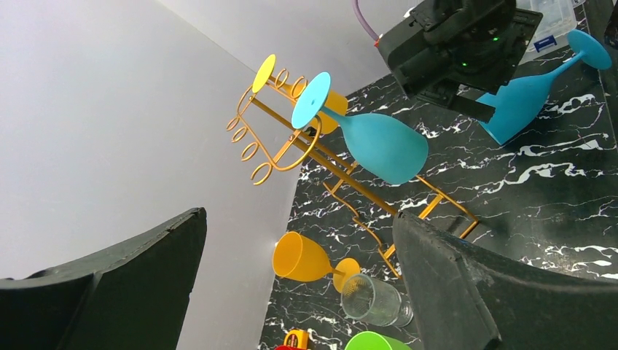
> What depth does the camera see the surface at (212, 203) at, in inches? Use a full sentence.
The estimated depth of the surface at (212, 203) from the camera is 31.2 in.
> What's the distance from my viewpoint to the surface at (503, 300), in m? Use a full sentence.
The surface at (503, 300) appears at a camera distance of 0.068 m.
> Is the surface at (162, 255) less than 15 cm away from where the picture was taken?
Yep.
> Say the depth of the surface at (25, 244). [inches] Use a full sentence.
Looking through the camera, the surface at (25, 244) is about 21.8 in away.
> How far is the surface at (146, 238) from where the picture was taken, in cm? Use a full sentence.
The z-distance from the camera to the surface at (146, 238) is 10.3 cm.
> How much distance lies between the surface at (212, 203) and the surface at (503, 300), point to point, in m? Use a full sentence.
Measured in 3D, the distance from the surface at (212, 203) to the surface at (503, 300) is 0.774 m.
